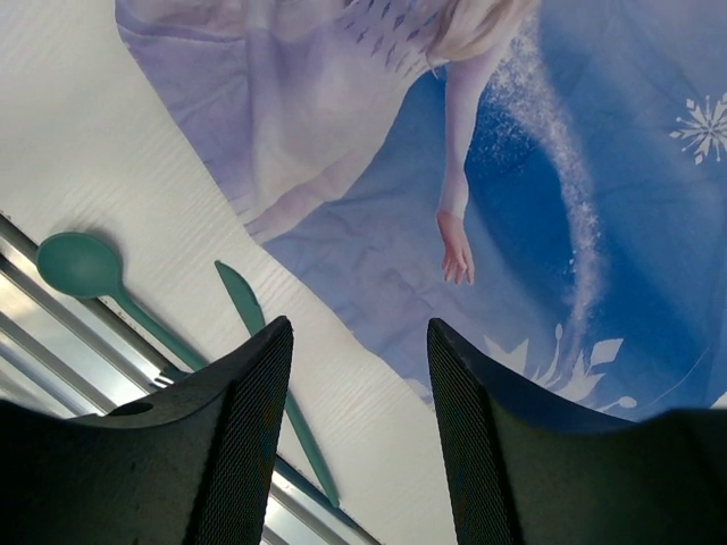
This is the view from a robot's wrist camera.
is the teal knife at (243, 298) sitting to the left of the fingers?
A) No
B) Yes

B)

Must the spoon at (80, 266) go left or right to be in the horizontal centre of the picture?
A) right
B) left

A)

